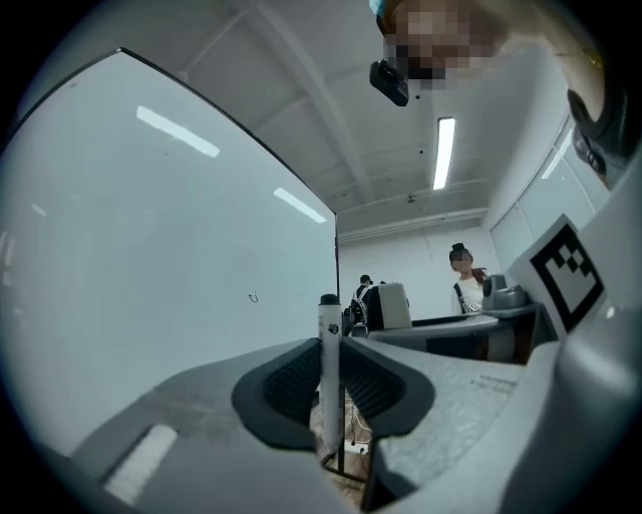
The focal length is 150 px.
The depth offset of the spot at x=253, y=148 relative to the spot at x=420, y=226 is -2721 mm.
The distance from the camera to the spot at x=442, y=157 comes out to 1602 mm.
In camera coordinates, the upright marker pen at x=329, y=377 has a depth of 96 mm.
